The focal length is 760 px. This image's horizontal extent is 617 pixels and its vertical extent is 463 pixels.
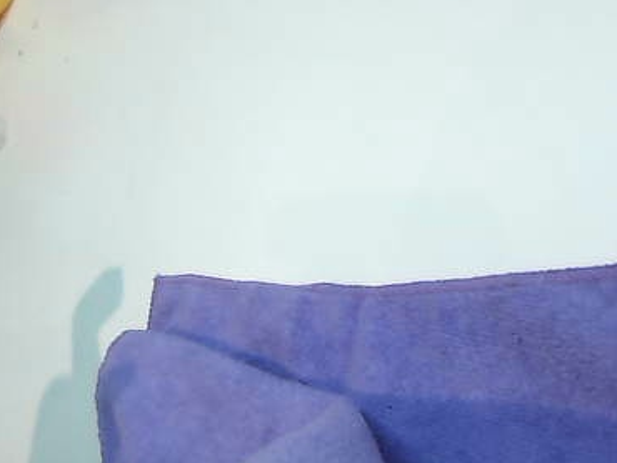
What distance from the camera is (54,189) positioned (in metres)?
0.521

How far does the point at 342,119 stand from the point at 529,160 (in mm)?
91

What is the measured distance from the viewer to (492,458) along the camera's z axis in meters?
0.204

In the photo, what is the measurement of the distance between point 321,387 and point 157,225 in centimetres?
16.7

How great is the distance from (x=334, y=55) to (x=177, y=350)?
0.466 feet

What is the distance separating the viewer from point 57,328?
0.465 meters

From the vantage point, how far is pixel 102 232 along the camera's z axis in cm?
44.7

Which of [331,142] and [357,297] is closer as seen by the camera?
[357,297]

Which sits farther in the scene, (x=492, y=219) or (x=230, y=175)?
(x=230, y=175)

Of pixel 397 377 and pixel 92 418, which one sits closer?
pixel 397 377

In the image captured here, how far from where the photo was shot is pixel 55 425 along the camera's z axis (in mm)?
436

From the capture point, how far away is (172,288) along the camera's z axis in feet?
1.197

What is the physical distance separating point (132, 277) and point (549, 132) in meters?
0.248

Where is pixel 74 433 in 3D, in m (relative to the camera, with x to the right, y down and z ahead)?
(-0.133, 0.115, 0.417)

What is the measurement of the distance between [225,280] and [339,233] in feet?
0.230

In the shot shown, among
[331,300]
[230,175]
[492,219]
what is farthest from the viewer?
[230,175]

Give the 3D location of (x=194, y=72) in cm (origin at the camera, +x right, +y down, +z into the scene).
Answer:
(-6.1, -8.4, 40.7)

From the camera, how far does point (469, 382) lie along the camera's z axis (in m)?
0.219

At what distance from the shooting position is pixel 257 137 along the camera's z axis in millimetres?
347

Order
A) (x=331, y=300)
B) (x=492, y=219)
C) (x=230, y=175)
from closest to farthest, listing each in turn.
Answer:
(x=492, y=219), (x=331, y=300), (x=230, y=175)

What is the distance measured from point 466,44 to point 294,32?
0.335 ft

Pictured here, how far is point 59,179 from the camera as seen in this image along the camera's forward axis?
20.34 inches

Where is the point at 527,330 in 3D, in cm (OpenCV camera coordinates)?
(6.0, 2.7, 20.9)
